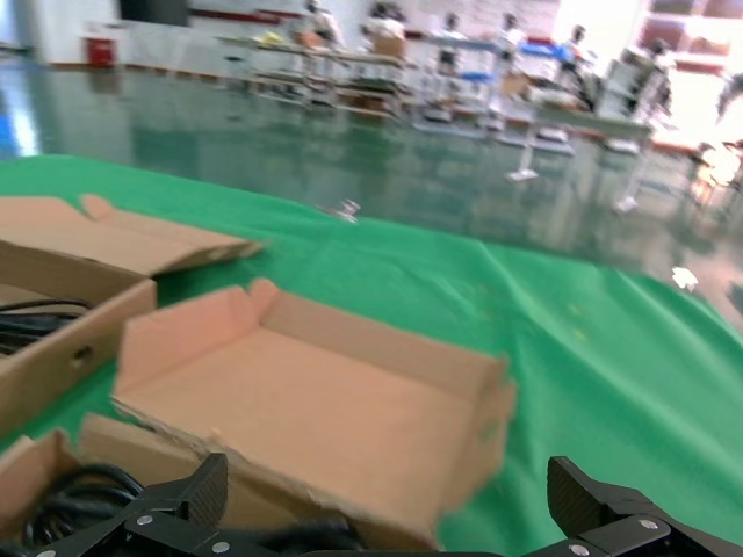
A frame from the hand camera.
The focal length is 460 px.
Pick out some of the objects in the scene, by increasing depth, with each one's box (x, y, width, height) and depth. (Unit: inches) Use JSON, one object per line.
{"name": "brown cardboard carton", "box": [0, 415, 430, 135], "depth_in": 10.1}
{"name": "brown cardboard carton", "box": [0, 241, 157, 194], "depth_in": 12.5}
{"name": "brown cardboard carton", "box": [114, 280, 401, 256], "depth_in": 13.3}
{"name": "black cable", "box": [0, 298, 92, 57], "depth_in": 15.1}
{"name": "open cardboard box", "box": [0, 196, 260, 239], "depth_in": 17.6}
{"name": "brown cardboard carton", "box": [0, 195, 261, 81], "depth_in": 20.7}
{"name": "white table", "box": [507, 107, 147, 98], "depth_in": 109.9}
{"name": "brown cardboard carton", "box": [500, 73, 31, 24], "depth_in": 123.8}
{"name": "brown cardboard carton", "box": [374, 36, 32, 23], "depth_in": 177.1}
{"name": "white table", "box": [222, 37, 185, 80], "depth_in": 195.8}
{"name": "red bin", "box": [84, 37, 31, 30], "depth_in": 212.9}

